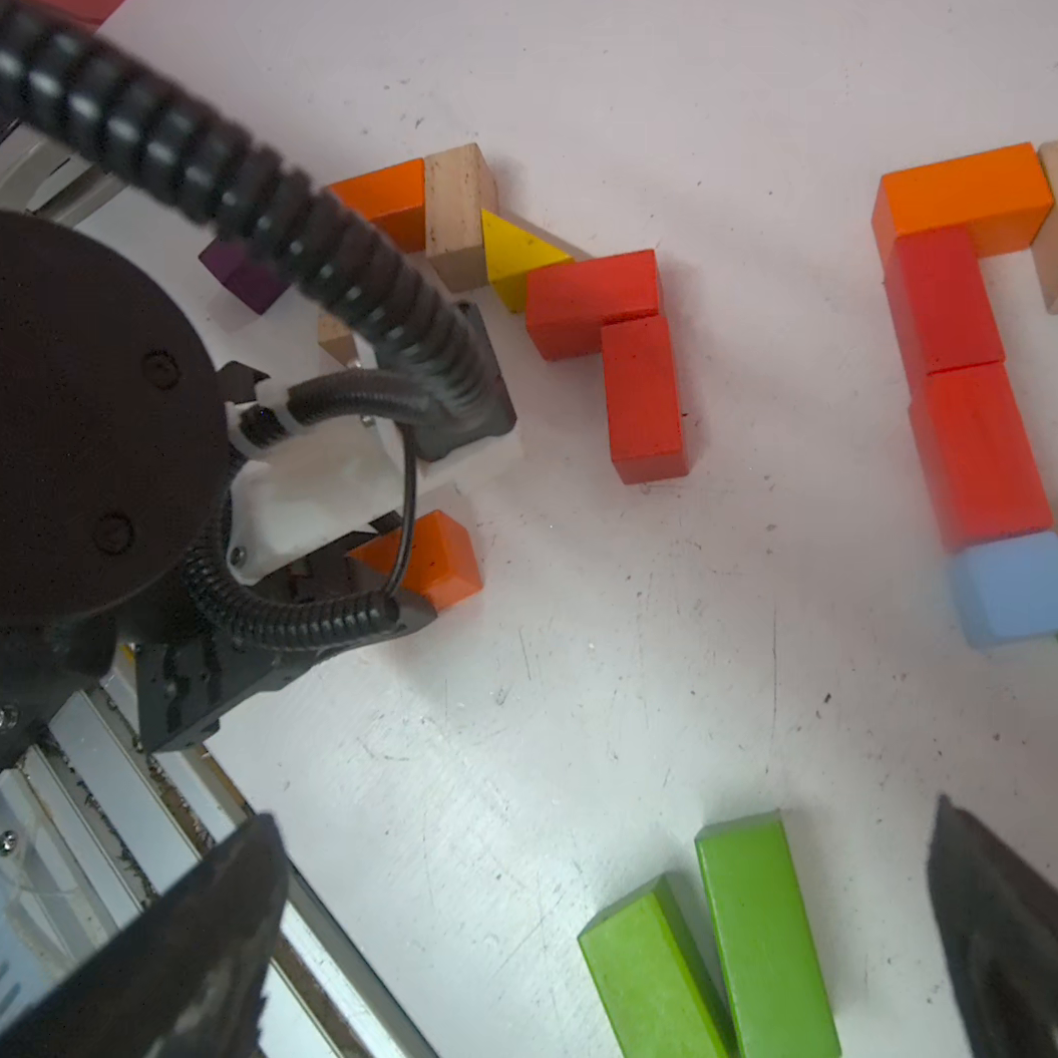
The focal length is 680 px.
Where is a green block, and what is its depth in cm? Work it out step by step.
Location: (768, 957)
Opposite edges: (719, 956), (810, 934)
Size in pixels = √((810 − 719)² + (956 − 934)²) = 94 px
True size ≈ 3.0 cm
Depth = focal length × true size / size in pixels = 680 × 3.0 / 94 = 21.7 cm
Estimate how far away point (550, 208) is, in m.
0.359
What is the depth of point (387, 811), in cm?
27.5
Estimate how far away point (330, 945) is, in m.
0.265
